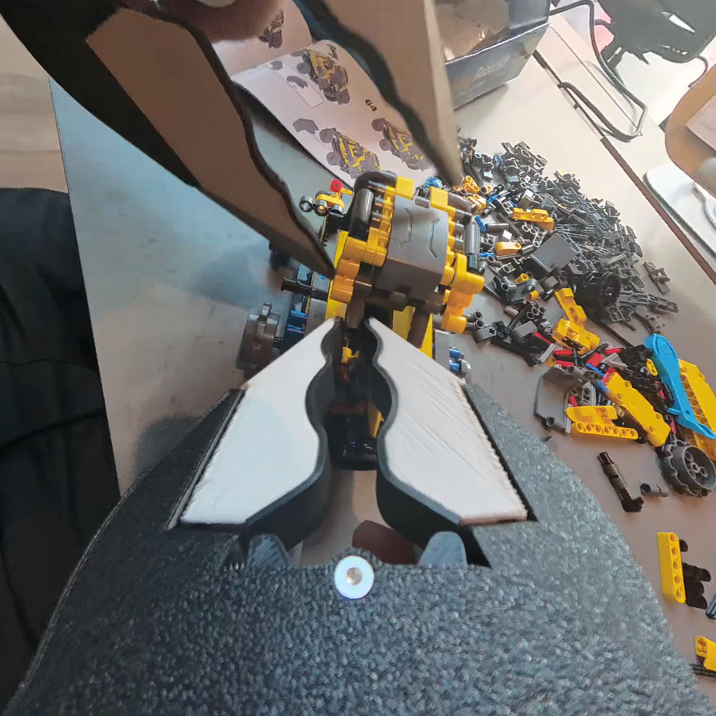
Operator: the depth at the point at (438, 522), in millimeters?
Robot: about 65 mm
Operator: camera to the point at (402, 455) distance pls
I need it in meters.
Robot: about 0.077 m
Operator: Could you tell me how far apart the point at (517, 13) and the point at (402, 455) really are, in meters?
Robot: about 0.469 m
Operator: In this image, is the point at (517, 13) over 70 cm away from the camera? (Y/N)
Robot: N
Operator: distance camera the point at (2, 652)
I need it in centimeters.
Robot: about 19.9 cm
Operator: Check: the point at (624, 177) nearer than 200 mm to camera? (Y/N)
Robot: N
